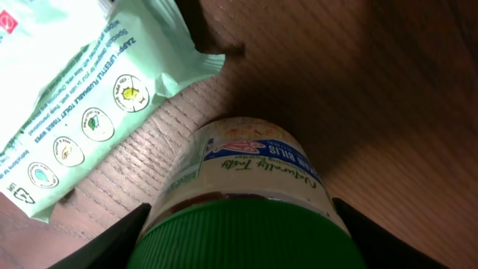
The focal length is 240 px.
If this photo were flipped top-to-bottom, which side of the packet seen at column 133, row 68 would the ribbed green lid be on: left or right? Right.
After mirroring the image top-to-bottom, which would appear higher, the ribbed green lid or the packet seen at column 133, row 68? The ribbed green lid.
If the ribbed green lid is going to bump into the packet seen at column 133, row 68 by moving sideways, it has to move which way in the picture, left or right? Left.
